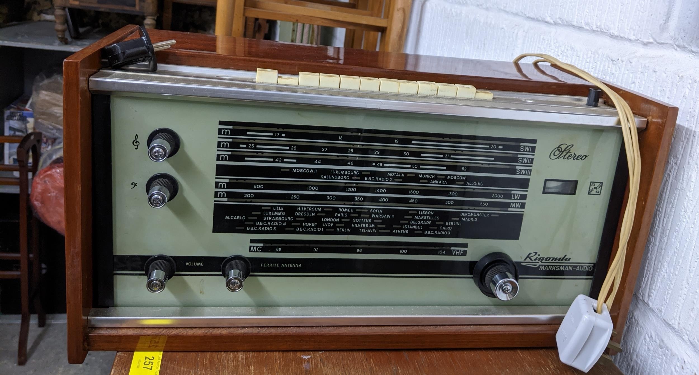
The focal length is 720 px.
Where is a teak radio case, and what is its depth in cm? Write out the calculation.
Location: (353, 67)
Opposite edges: (68, 206), (659, 176)
Apparent size = √((659 − 68)² + (206 − 176)²) = 592 px
True size ≈ 57.1 cm
Depth = focal length × true size / apparent size = 720 × 57.1 / 592 = 69.4 cm
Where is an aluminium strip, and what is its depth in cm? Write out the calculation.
Location: (354, 99)
Opposite edges: (89, 82), (643, 120)
Apparent size = √((643 − 89)² + (120 − 82)²) = 555 px
True size ≈ 49.9 cm
Depth = focal length × true size / apparent size = 720 × 49.9 / 555 = 64.7 cm
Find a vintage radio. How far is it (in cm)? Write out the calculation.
Location: (341, 199)
Opposite edges: (68, 199), (656, 194)
Apparent size = √((656 − 68)² + (199 − 194)²) = 588 px
True size ≈ 55.8 cm
Depth = focal length × true size / apparent size = 720 × 55.8 / 588 = 68.3 cm
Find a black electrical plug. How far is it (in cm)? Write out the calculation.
Location: (135, 51)
Opposite edges: (103, 56), (174, 43)
Apparent size = √((174 − 103)² + (56 − 43)²) = 72 px
True size ≈ 6.4 cm
Depth = focal length × true size / apparent size = 720 × 6.4 / 72 = 64.0 cm
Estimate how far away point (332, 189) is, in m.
0.675
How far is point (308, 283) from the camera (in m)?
0.705
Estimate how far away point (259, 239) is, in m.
0.684
